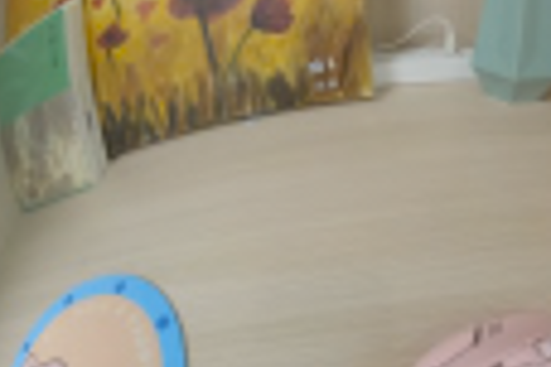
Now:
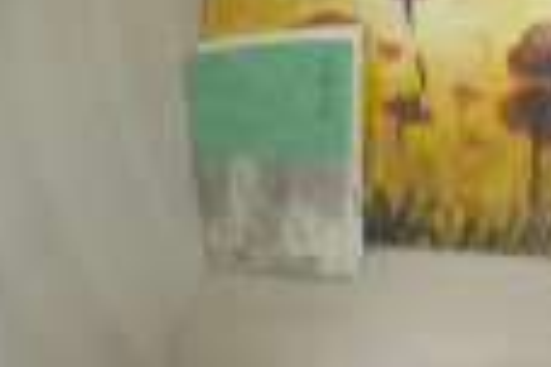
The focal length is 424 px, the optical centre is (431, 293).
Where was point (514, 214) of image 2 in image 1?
[203, 86]
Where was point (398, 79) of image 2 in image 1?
[103, 18]
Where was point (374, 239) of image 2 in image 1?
[114, 148]
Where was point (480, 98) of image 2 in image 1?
[156, 5]
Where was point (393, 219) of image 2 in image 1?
[120, 126]
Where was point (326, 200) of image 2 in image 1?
[63, 125]
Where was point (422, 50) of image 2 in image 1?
out of view
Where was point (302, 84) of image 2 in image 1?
[42, 50]
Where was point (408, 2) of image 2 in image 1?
out of view
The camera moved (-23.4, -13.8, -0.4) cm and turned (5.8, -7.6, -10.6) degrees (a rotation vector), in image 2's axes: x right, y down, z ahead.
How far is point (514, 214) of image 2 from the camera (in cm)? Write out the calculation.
Same point in image 1: (203, 86)
Lens distortion: too large to triangulate
Depth by eye ~ 41.6 cm
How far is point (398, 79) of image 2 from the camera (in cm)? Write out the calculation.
Same point in image 1: (103, 18)
Lens distortion: too large to triangulate
Depth by eye ~ 34.9 cm
